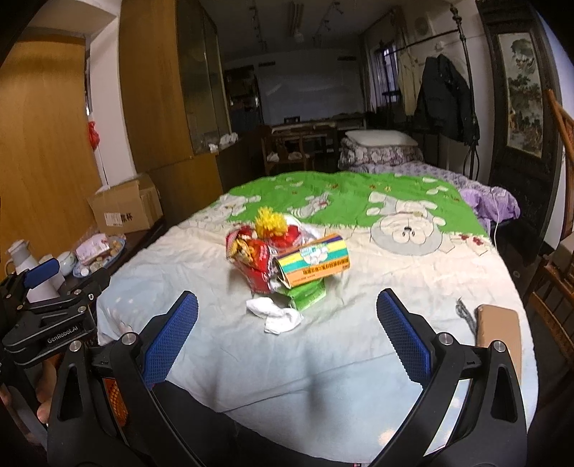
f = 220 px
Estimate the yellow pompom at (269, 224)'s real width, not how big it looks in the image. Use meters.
Best guess: 0.047 meters.

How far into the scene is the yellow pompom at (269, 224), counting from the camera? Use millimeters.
About 337 millimeters from the camera.

